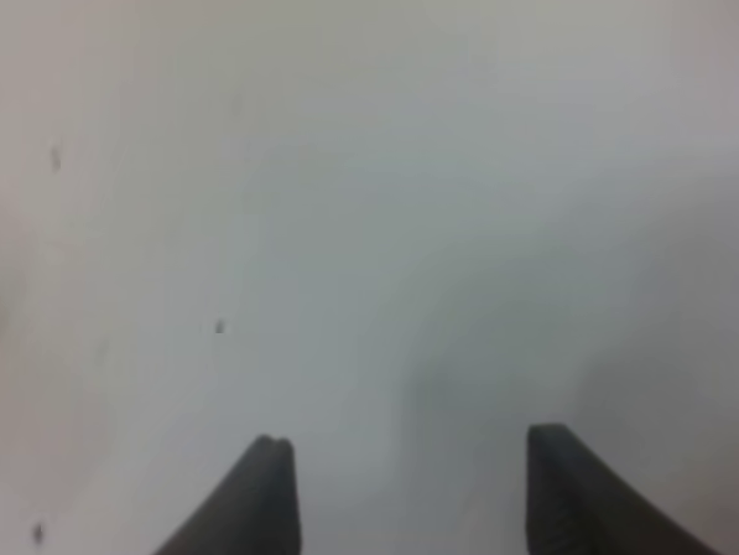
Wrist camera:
Estimate the real-world distance between pixel <713, 157> and pixel <440, 46>. (in centimeters)
About 8.2 cm
How far does the camera sit from pixel <713, 157>, in centimeters?
About 20.3 cm
In this photo, does pixel <233, 227> lie less than 40 cm from the point the shot was taken from? Write 1 for yes and 0 for no.
1
